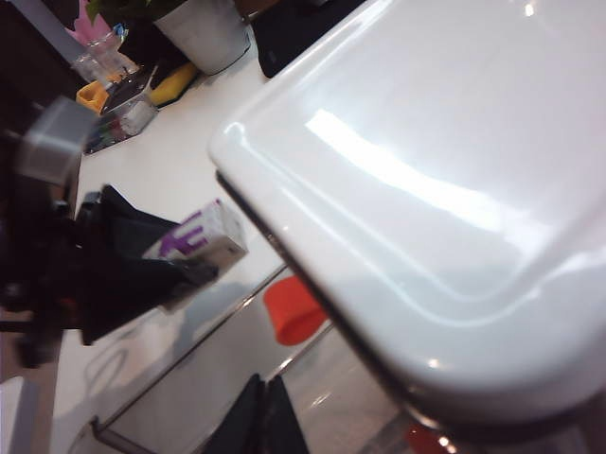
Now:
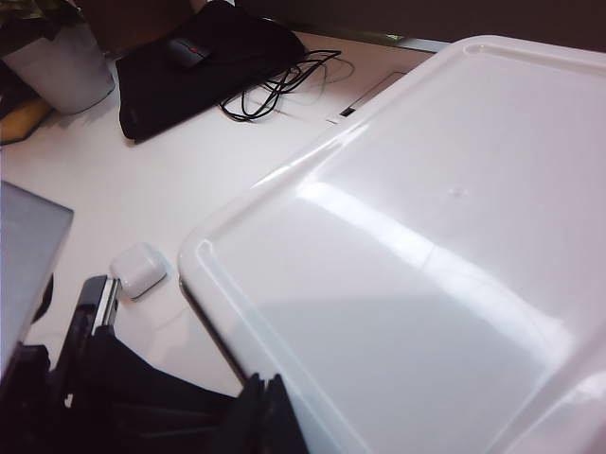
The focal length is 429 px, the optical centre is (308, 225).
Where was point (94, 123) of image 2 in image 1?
[235, 75]
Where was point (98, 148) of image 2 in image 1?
[240, 93]
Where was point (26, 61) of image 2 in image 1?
[175, 24]
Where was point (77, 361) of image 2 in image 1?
moved
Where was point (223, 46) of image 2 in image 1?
out of view
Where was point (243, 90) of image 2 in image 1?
hidden
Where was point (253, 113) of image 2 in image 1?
hidden
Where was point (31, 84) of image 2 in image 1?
[181, 48]
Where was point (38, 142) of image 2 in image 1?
[189, 100]
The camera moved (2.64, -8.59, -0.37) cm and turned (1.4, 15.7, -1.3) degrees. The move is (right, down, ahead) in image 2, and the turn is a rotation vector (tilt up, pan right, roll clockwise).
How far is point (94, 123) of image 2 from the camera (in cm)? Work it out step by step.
Match in image 1: (235, 75)
Lens distortion: small
With the camera's turn undone = (235, 75) rotated by (-1.4, -15.7, 1.3) degrees = (110, 71)
Shift in y = 71 - 123 = -52 px
Pixels from centre = 71 - 225 = -154 px
Depth = (focal length × move down - pixels from centre × move ahead) / shift = (429 × (-8.59) - (-154) × (-0.37)) / (-52) = (-3685.11 - 56.98) / (-52) = -3742.09 / (-52) = 72.0 cm
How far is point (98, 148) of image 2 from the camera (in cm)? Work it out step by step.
Match in image 1: (240, 93)
Lens distortion: small
With the camera's turn undone = (240, 93) rotated by (-1.4, -15.7, 1.3) degrees = (115, 91)
Shift in y = 91 - 148 = -57 px
Pixels from centre = 91 - 225 = -134 px
Depth = (focal length × move down - pixels from centre × move ahead) / shift = (429 × (-8.59) - (-134) × (-0.37)) / (-57) = (-3685.11 - 49.58) / (-57) = -3734.69 / (-57) = 65.5 cm
